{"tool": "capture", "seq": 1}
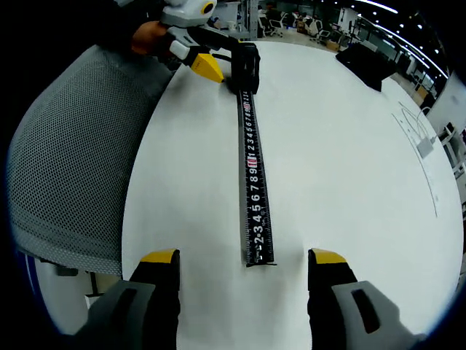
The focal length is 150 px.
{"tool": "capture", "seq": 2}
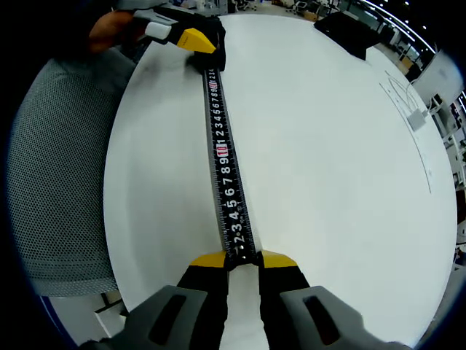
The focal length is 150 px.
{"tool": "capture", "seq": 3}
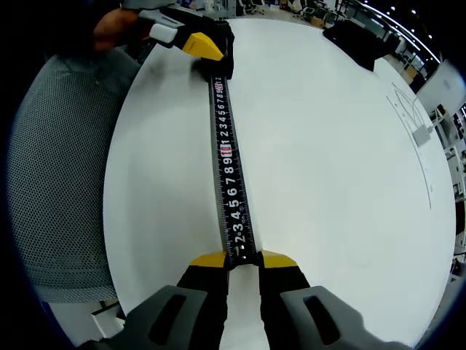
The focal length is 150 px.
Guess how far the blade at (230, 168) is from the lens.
13.4 cm
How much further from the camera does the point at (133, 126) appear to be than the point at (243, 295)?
5.5 cm
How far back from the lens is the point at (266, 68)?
19.9 cm
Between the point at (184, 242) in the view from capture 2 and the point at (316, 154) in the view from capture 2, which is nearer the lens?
The point at (184, 242) in the view from capture 2
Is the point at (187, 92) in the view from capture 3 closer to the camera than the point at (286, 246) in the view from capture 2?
No
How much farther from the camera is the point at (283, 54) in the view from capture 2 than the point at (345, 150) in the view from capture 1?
3.1 cm
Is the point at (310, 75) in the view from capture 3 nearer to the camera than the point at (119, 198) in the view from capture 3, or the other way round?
The point at (119, 198) in the view from capture 3
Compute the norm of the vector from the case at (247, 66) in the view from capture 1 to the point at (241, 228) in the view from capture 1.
22.2 cm
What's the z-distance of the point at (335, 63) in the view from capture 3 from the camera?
22.7 cm
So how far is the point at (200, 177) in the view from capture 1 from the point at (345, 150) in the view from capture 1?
19.5 cm
